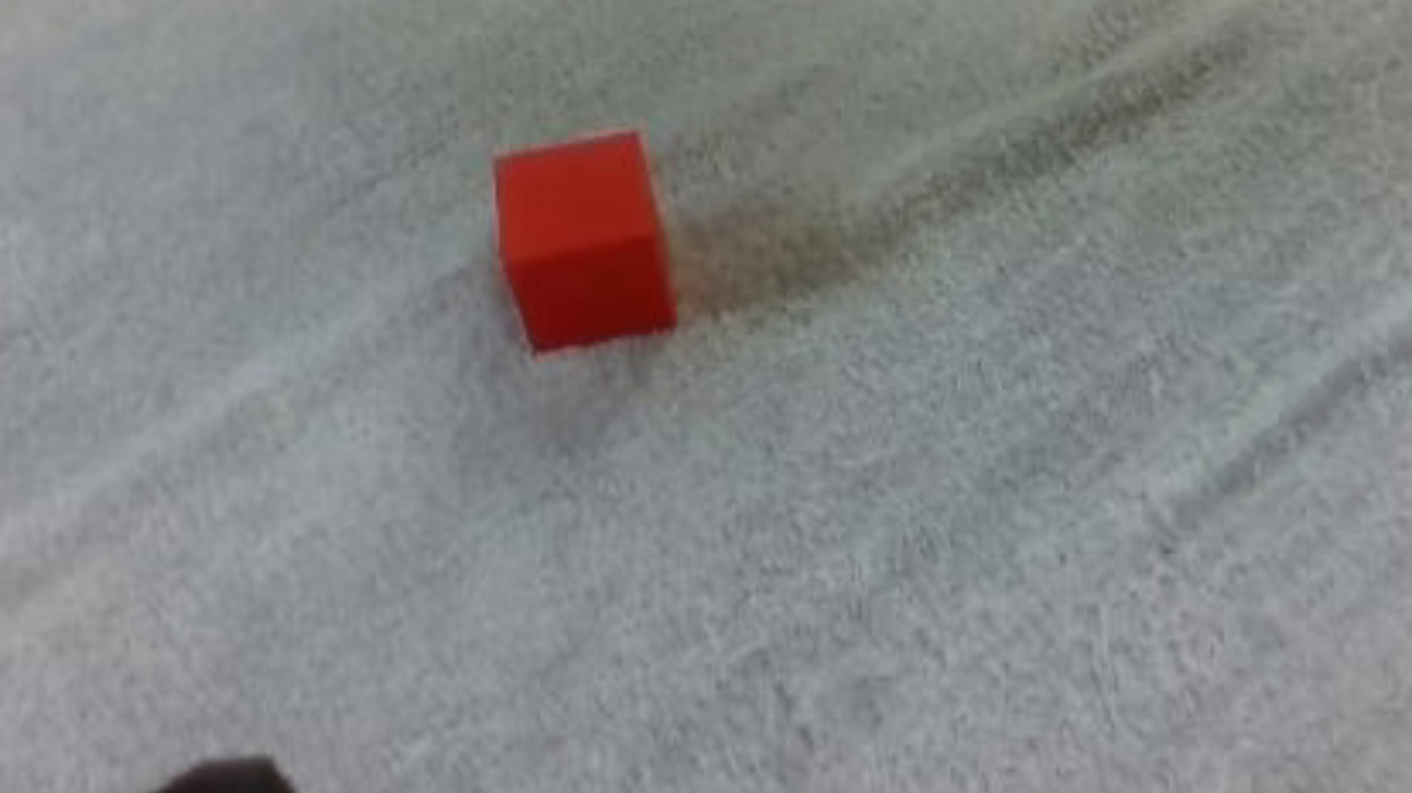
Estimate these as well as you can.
red cube pixel ... 582,240
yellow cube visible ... no
